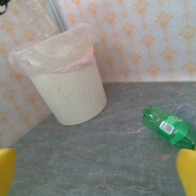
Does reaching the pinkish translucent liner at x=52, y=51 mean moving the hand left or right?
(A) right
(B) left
(B)
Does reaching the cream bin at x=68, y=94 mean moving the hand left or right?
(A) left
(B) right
(A)
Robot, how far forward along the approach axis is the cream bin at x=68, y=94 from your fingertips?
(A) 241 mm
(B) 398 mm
(B)
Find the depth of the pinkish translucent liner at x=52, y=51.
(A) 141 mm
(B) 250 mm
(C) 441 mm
(C)
